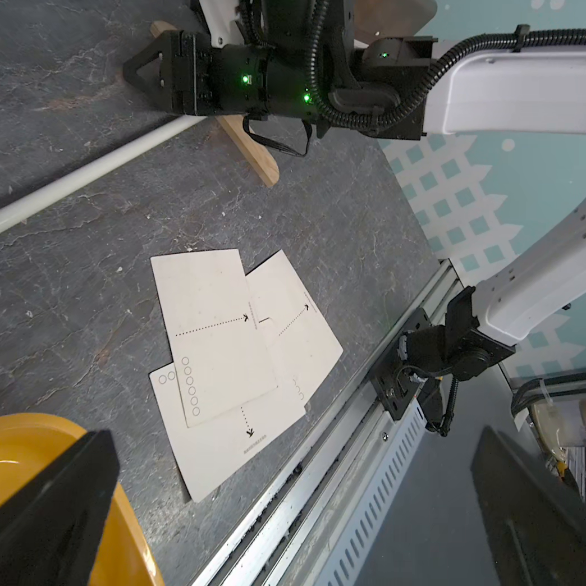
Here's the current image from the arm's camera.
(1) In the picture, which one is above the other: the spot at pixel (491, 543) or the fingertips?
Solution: In the picture, the fingertips are above the spot at pixel (491, 543).
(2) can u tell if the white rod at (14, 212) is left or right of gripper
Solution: For the white rod at (14, 212), it's left.
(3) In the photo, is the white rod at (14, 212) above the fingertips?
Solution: Yes.
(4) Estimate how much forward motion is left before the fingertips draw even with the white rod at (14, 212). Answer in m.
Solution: Approximately 0.191 metres.
